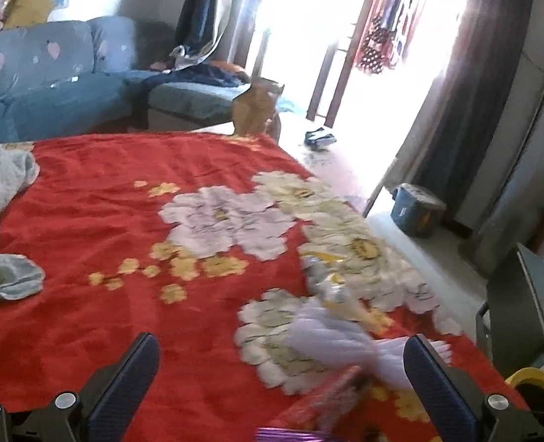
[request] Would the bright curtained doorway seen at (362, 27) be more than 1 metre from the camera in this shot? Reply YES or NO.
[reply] YES
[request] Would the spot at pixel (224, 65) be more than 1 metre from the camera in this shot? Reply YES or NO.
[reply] YES
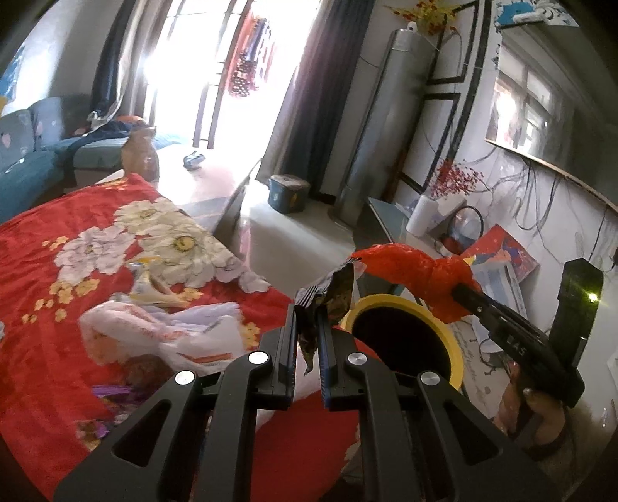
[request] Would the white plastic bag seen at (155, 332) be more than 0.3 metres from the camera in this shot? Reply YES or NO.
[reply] NO
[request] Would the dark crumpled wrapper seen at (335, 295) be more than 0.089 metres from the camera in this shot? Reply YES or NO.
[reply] YES
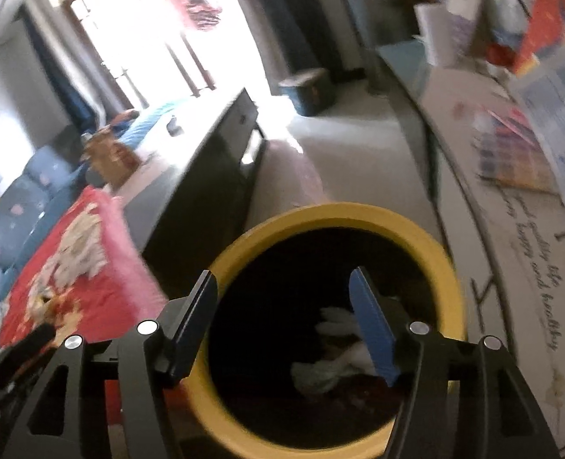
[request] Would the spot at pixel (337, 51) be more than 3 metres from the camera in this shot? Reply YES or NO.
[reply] NO
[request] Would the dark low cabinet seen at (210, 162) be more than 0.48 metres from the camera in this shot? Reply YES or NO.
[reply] YES
